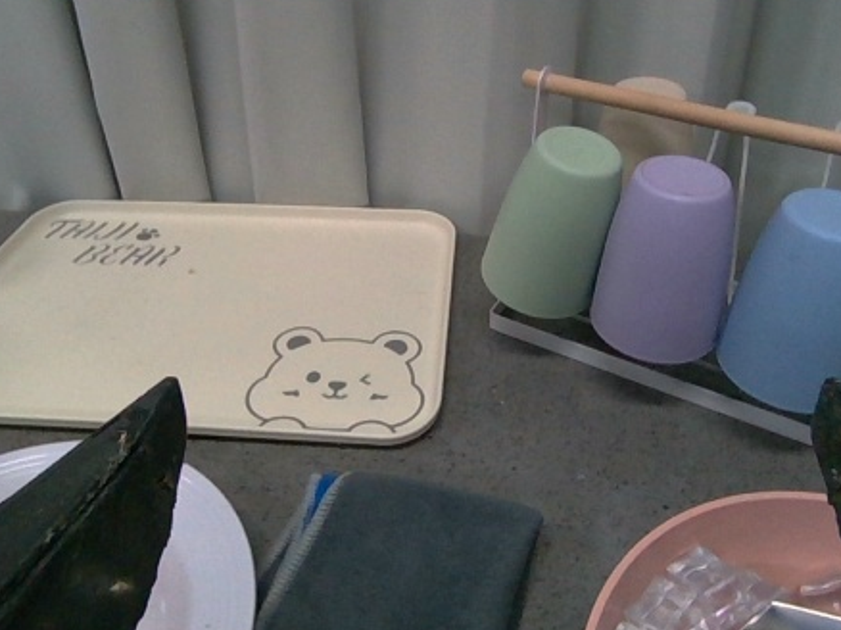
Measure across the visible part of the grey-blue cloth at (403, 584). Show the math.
Physical size ≈ 12.8 cm
Opposite edges: (267, 569), (521, 597)
Size in pixels = √((521 − 267)² + (597 − 569)²) = 256 px
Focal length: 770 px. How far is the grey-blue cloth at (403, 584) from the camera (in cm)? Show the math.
Depth = focal length × physical size ÷ size in pixels = 770 × 12.8 ÷ 256 = 38.5 cm
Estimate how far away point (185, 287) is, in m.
0.610
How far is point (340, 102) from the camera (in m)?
0.632
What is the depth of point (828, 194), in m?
0.405
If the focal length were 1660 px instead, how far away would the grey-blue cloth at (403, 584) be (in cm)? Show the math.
Depth = focal length × physical size ÷ size in pixels = 1660 × 12.8 ÷ 256 = 83.0 cm
